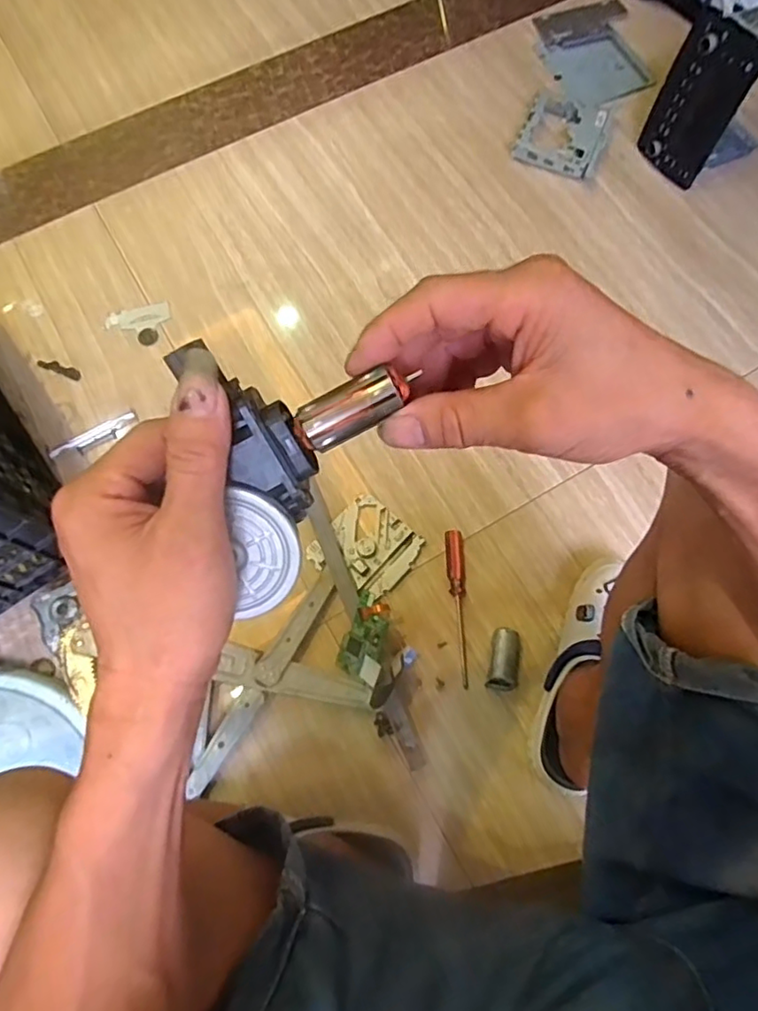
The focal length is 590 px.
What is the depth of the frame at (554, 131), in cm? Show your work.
Edge pixels: (522, 124), (603, 149)
True size across the view: about 14.1 cm
Apparent size = sqrt((603 - 522)^2 + (149 - 124)^2) = 85 px
Distance = focal length * true size / apparent size = 590 * 14.1 / 85 = 97.9 cm
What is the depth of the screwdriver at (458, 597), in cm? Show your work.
Edge pixels: (453, 529), (463, 688)
True size across the view: about 20.5 cm
Apparent size = sqrt((463 - 453)^2 + (688 - 529)^2) = 159 px
Distance = focal length * true size / apparent size = 590 * 20.5 / 159 = 76.1 cm
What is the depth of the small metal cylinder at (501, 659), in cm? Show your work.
Edge pixels: (508, 627), (499, 691)
True size across the view: about 8.0 cm
Apparent size = sqrt((508 - 499)^2 + (691 - 627)^2) = 65 px
Distance = focal length * true size / apparent size = 590 * 8.0 / 65 = 72.6 cm
